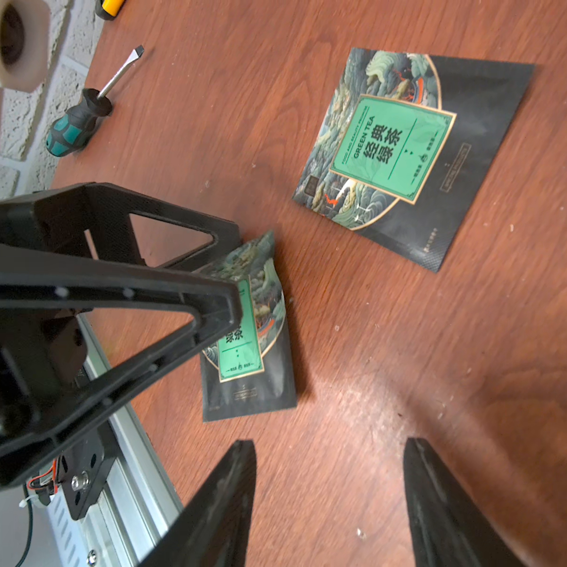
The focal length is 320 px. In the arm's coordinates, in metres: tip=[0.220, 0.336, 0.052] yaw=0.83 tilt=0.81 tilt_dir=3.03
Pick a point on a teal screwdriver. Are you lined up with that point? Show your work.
Teal screwdriver: at (70, 133)
Spot straight below the gripper: (389, 424)
Error right in the picture ≈ -0.344 m
Error up in the picture ≈ 0.226 m
Picture right, in the arm's axes = (cos(yaw), sin(yaw)) = (cos(0.83), sin(0.83)) = (0.675, 0.738)
Picture up, in the arm's axes = (-sin(yaw), cos(yaw)) = (-0.738, 0.675)
Move = error right * picture right + error up * picture up = -0.344 * (0.675, 0.738) + 0.226 * (-0.738, 0.675) = (-0.399, -0.101) m
New position = tip + move = (0.220, 0.336) + (-0.399, -0.101) = (-0.179, 0.235) m
Distance to move = sqrt((-0.399)^2 + (-0.101)^2) = 0.412 m
Lined up (within 0.02 m)? 0.412 >= 0.02, so no
